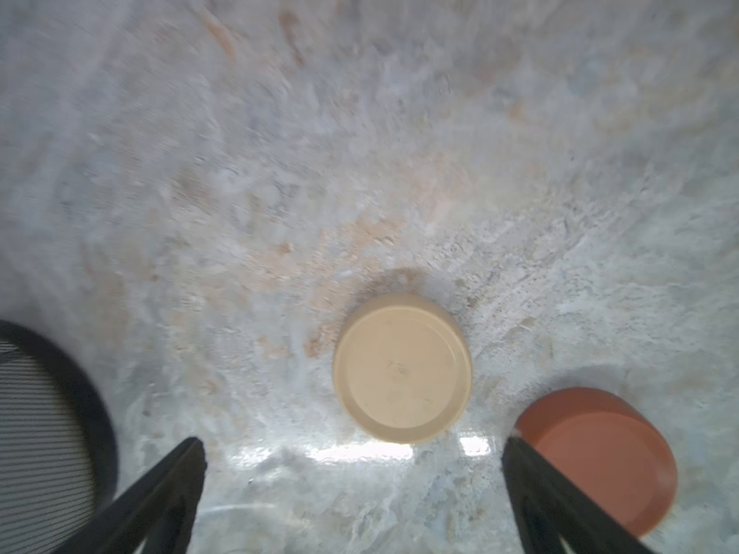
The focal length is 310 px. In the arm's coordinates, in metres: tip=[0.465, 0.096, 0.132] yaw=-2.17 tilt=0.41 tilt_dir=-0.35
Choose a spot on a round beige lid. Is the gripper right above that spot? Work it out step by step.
Round beige lid: at (402, 369)
Where the gripper would land: (377, 357)
Offset right in the picture ≈ 0.015 m
Offset up in the picture ≈ -0.006 m
Picture right, in the arm's axes = (cos(yaw), sin(yaw)) = (cos(-2.17), sin(-2.17)) = (-0.564, -0.826)
Picture up, in the arm's axes = (-sin(yaw), cos(yaw)) = (0.826, -0.564)
Move = offset right × picture right + offset up × picture up = 0.015 × (-0.564, -0.826) + (-0.006) × (0.826, -0.564) = (-0.013, -0.009) m
New position = tip + move = (0.465, 0.096) + (-0.013, -0.009) = (0.452, 0.087) m
Length of the move = √((-0.013)² + (-0.009)²) = 0.016 m
Lined up (within 0.02 m)? 0.016 < 0.02, so yes
